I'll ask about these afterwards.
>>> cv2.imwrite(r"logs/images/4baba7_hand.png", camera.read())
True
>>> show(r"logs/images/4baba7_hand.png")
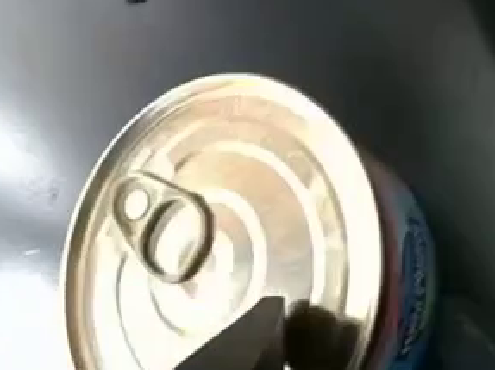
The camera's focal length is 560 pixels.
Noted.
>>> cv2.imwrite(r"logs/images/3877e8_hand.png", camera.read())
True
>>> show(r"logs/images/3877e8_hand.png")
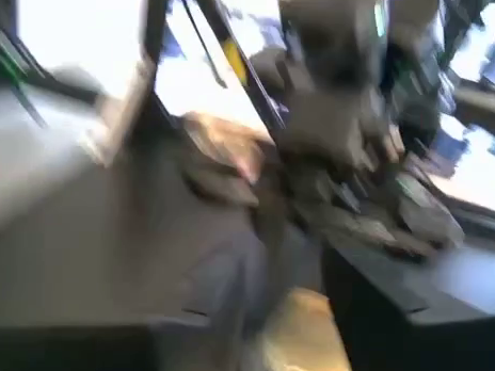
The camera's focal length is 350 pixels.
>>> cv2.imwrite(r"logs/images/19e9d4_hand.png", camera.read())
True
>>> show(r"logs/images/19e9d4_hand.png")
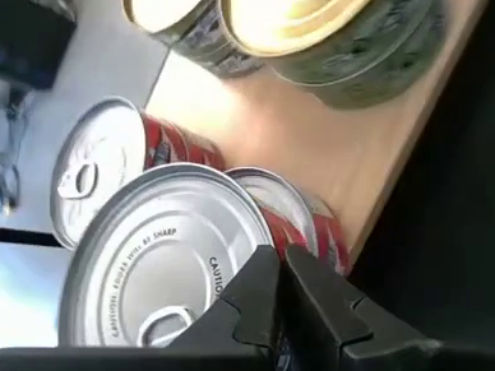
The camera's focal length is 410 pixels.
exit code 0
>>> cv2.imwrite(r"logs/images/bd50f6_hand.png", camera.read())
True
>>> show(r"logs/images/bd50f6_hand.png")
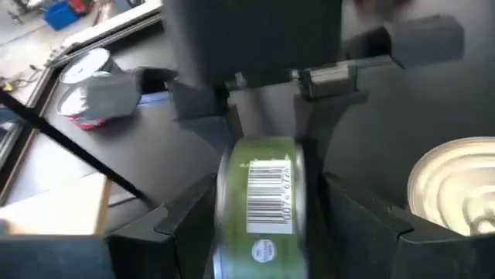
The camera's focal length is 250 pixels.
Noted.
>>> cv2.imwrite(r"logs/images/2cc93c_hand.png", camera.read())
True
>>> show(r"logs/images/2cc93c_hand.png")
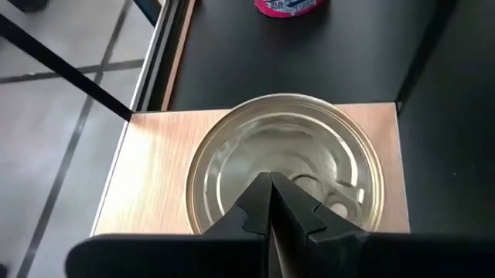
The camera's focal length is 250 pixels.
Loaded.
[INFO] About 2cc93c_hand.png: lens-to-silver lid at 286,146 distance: 0.12 meters
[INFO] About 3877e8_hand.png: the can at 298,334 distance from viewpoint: 0.25 meters
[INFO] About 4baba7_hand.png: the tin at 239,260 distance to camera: 0.11 meters
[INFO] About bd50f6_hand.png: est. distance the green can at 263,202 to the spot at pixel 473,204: 0.11 meters
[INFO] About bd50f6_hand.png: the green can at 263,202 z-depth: 0.09 meters
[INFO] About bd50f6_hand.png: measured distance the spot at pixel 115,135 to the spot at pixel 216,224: 0.29 meters
